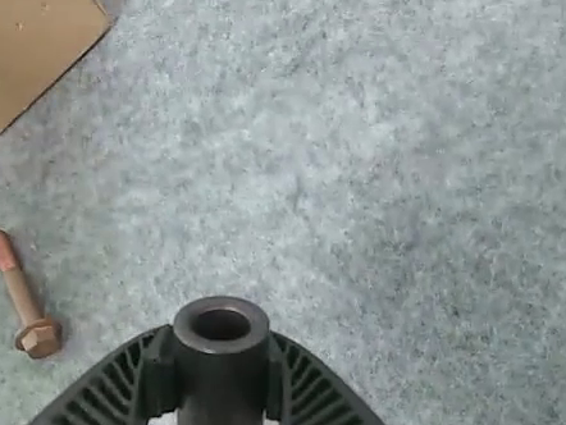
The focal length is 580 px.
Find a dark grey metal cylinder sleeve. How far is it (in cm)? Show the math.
Location: (224, 414)
Edges: (181, 389), (265, 389)
Size in pixels = 265 − 181 = 84 px
Actual size ≈ 1.8 cm
Distance = focal length × actual size ÷ size in pixels = 580 × 1.8 ÷ 84 = 12.4 cm
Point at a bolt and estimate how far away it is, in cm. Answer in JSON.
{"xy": [40, 334], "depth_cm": 25.1}
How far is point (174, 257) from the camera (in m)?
0.260
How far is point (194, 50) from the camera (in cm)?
29.8
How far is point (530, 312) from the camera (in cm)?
20.6
